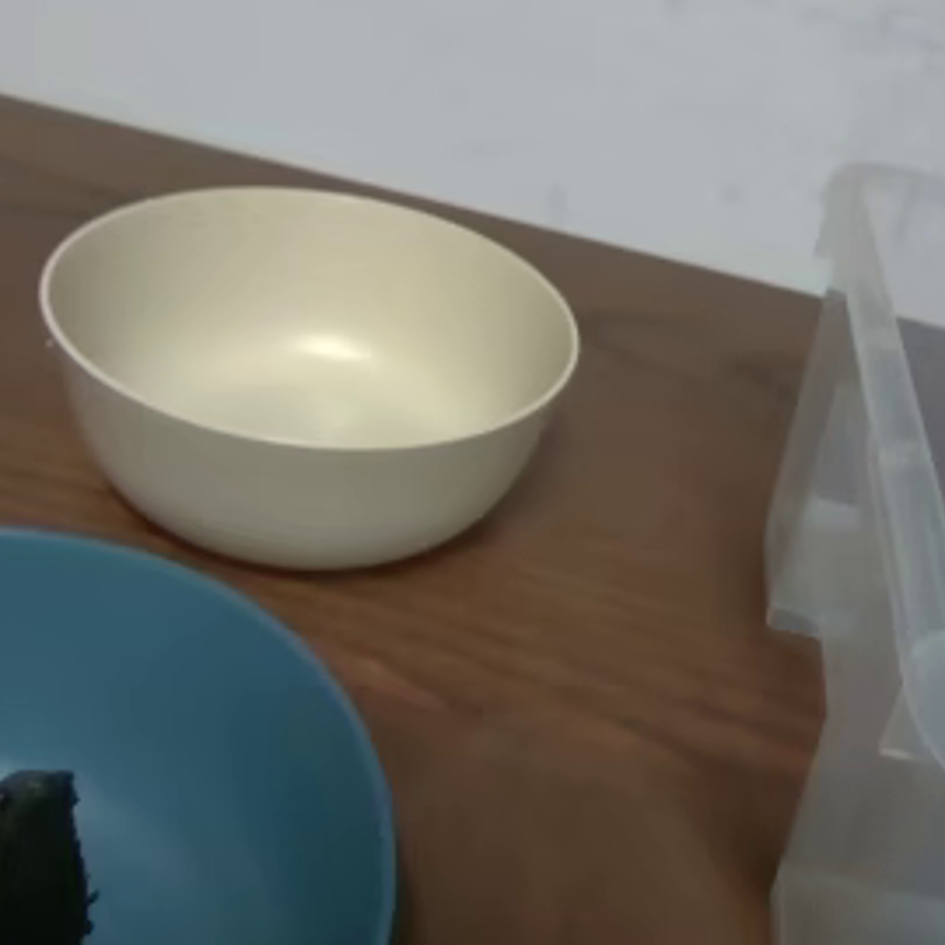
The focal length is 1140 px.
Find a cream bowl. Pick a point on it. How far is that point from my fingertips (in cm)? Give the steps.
Where the fingertips would meet: pixel (591, 825), depth: about 9.5 cm
Cream bowl: pixel (320, 351), depth: about 43.9 cm
Forward = object depth - fingertip depth = 43.9 - 9.5 = 34.4 cm
Right of the fingertips: about -10.8 cm
Down from the fingertips: about -6.1 cm
Total distance = sqrt(forward^2 + right^2 + down^2) = sqrt(34.4^2 + (-10.8)^2 + (-6.1)^2) = 36.6 cm
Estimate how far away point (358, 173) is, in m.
0.606
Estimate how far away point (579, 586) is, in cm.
37.5
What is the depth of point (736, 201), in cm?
59.1
